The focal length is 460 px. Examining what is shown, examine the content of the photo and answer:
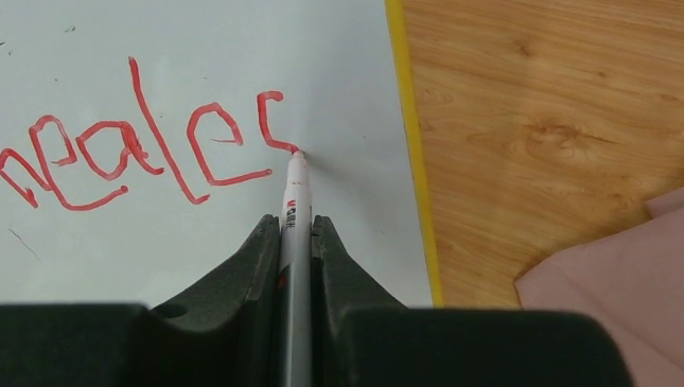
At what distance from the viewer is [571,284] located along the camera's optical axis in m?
0.285

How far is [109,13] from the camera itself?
145 millimetres

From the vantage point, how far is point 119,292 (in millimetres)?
235

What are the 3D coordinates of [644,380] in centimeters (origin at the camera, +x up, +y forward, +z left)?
(-10.0, 25.9, -16.3)

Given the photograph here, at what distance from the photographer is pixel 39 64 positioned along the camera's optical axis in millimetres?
155

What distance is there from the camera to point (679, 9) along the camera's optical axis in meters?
0.335

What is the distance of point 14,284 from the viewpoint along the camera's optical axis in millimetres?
229

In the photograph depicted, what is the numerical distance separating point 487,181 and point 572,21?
14.2 cm

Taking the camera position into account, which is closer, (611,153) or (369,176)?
(369,176)

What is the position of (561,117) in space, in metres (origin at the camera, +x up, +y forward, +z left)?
(0.055, 0.330, -0.156)

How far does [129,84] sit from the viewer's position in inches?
6.35

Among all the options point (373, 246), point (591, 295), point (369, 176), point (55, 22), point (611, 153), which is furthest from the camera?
point (611, 153)

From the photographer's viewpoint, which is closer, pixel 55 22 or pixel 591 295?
pixel 55 22

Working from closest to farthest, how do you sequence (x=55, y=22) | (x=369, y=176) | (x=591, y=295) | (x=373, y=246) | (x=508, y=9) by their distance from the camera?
(x=55, y=22)
(x=369, y=176)
(x=373, y=246)
(x=591, y=295)
(x=508, y=9)

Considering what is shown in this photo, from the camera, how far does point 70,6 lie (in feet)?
0.469

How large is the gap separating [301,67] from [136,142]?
75mm

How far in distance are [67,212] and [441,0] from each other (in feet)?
1.018

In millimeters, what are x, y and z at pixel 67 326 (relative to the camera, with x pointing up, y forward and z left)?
(-10, 33, 20)

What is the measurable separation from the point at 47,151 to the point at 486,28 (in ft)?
1.022

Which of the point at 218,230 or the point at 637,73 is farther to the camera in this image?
the point at 637,73

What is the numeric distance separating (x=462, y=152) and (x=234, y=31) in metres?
0.223

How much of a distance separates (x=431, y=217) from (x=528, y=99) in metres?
0.176

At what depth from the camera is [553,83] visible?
33.6 cm
